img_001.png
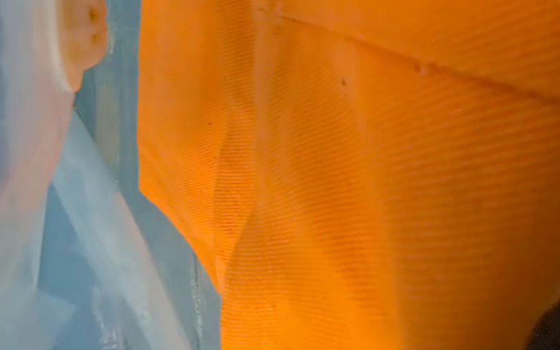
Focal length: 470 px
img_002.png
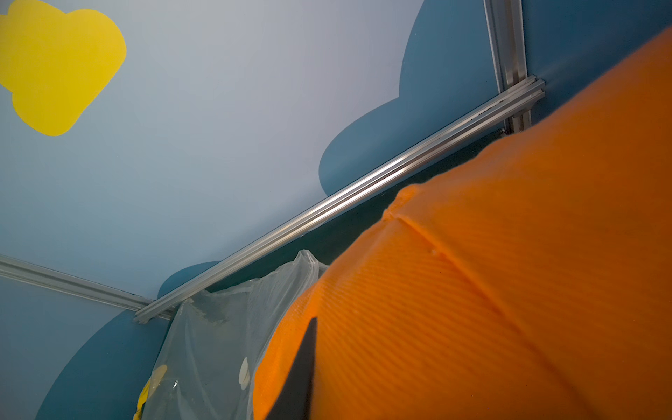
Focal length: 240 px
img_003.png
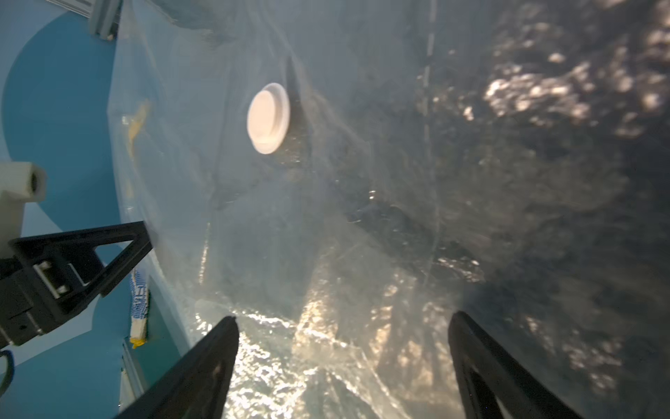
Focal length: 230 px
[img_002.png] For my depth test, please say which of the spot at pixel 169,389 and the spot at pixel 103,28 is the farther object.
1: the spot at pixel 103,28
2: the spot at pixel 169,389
2
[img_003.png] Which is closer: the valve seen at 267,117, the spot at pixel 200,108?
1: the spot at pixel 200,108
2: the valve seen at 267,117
2
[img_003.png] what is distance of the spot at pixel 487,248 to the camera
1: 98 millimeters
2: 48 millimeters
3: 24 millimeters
1
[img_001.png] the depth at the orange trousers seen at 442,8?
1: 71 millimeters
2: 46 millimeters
1
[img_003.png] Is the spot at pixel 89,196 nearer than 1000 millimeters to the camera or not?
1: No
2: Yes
2
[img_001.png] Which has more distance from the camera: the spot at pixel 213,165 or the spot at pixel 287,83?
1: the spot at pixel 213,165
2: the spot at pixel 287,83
1
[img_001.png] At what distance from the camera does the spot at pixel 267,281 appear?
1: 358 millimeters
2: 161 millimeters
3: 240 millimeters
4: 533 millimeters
2
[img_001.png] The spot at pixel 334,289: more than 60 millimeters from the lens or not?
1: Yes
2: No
1
